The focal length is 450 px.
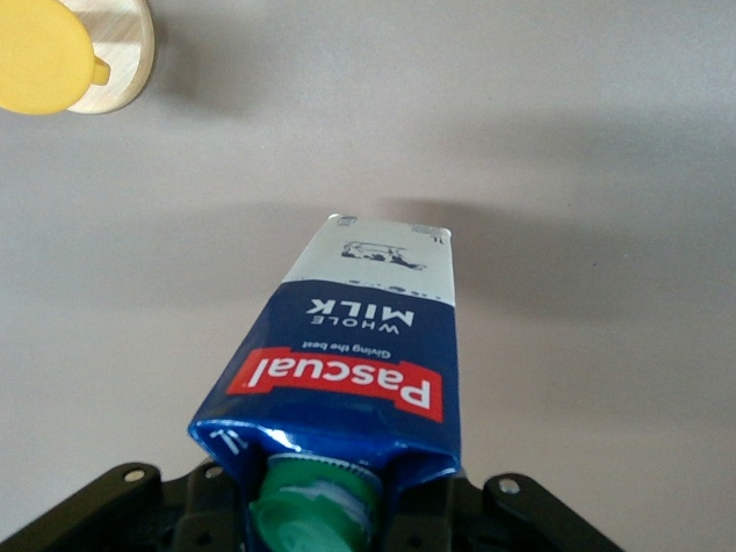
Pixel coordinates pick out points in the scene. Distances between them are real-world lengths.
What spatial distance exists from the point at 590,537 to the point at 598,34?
36.0 cm

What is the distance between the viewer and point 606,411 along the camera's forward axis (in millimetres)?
438

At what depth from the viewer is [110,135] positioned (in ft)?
1.322

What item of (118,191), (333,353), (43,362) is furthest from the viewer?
(43,362)

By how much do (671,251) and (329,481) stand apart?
391 millimetres

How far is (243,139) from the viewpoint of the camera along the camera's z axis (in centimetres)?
39.1

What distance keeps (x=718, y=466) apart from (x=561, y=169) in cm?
34.8

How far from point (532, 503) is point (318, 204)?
0.333 metres

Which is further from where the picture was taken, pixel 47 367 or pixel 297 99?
pixel 47 367

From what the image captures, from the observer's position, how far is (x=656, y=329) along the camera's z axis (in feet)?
1.324

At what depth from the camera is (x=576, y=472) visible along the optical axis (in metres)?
0.467

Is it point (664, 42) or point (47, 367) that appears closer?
point (664, 42)

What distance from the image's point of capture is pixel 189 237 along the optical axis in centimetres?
42.8

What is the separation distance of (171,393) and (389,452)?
0.464 m

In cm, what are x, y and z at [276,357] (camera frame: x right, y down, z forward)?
(-2.5, 2.2, 12.1)

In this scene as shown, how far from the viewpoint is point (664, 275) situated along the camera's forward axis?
0.386m

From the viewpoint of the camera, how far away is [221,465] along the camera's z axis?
0.353 ft

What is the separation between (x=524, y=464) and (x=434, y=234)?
1.175 ft

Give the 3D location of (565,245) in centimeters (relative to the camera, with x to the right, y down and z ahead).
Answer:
(17.2, -2.7, 38.8)

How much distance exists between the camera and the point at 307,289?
15.9cm

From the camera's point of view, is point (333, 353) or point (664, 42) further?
point (664, 42)

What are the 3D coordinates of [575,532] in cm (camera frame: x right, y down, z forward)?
(4.3, 5.4, 9.2)

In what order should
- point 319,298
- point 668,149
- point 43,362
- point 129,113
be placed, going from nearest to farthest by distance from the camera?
point 319,298 → point 668,149 → point 129,113 → point 43,362
